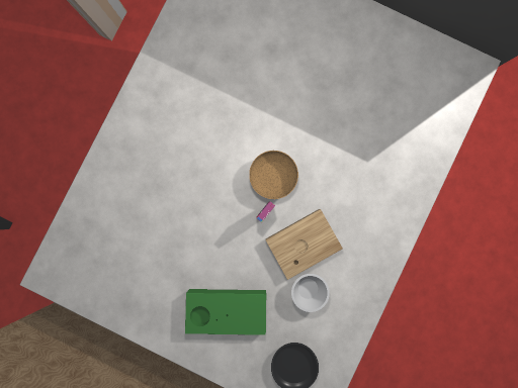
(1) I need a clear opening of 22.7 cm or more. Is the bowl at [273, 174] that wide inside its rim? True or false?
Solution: False
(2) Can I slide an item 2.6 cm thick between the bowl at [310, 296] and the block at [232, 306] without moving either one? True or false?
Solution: True
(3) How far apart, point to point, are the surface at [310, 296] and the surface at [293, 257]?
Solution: 10.4 cm
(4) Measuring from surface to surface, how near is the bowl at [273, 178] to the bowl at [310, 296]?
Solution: 17.7 cm
